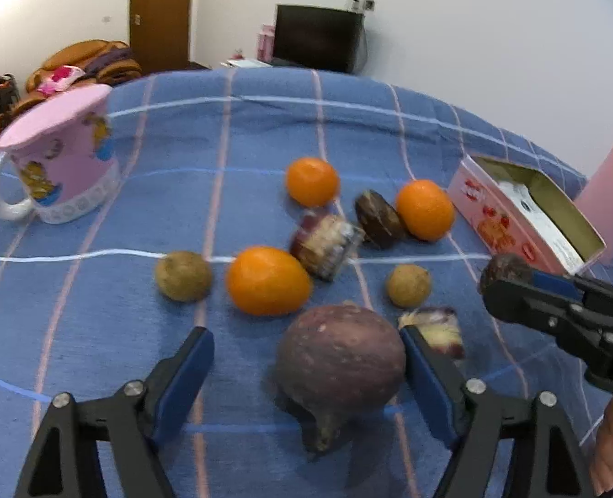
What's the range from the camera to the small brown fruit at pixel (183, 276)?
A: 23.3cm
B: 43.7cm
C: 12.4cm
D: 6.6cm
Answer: C
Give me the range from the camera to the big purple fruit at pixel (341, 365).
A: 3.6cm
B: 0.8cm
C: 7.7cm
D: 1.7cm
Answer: C
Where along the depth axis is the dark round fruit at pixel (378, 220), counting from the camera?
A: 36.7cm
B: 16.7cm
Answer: B
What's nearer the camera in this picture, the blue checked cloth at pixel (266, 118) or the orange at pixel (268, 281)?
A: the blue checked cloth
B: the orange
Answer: B
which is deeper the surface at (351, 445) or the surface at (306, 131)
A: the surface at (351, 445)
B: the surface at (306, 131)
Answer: B
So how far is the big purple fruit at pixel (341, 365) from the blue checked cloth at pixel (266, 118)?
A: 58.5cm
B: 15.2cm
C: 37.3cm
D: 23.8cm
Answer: D
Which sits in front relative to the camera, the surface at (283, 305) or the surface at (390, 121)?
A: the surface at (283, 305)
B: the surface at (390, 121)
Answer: A
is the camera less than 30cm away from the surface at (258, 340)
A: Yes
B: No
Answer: A
